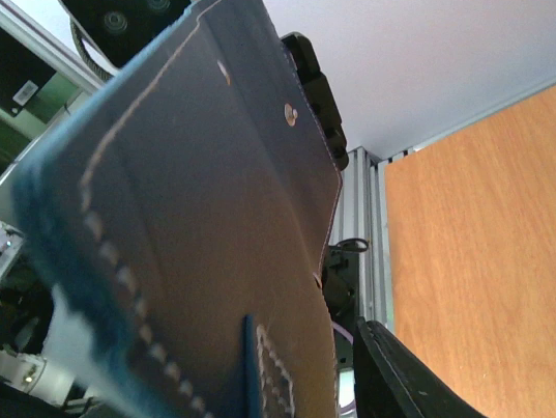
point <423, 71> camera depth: 25.0 inches
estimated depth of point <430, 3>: 21.9 inches
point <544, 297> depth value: 16.1 inches
